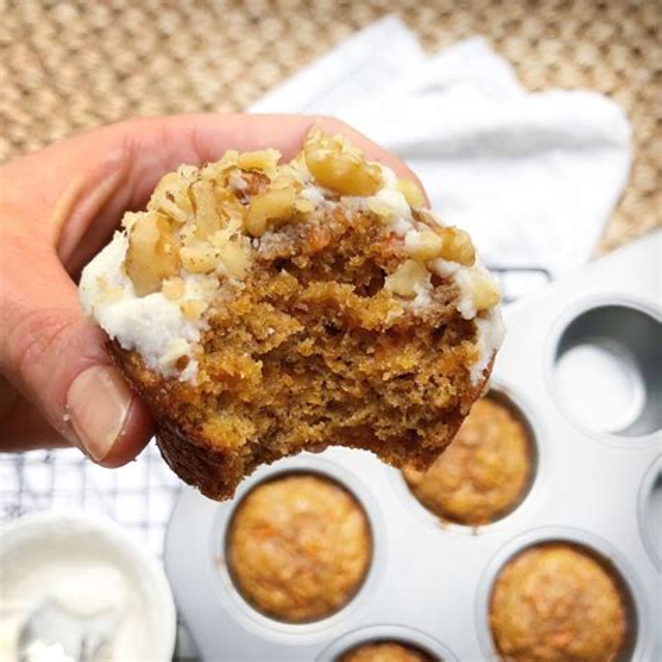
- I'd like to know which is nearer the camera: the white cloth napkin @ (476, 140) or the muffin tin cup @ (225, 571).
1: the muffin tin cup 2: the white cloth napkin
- 1
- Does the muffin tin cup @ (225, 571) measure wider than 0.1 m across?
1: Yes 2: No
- 2
